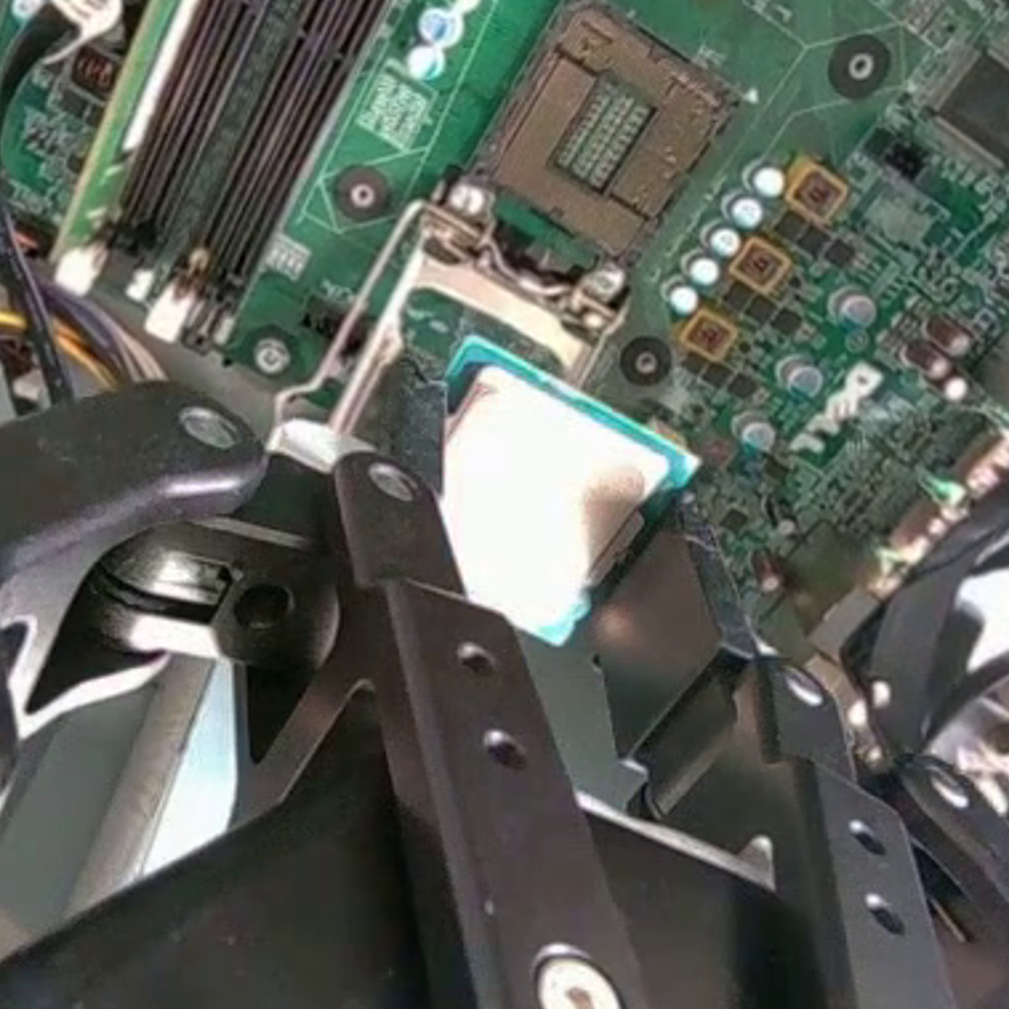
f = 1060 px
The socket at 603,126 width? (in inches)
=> Around 1.6 in across.
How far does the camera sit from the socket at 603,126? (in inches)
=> I'd say 8.6 in.
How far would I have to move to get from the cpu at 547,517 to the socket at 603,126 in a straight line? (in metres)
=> I get 0.110 m.
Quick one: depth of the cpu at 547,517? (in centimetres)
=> I'd say 15.1 cm.
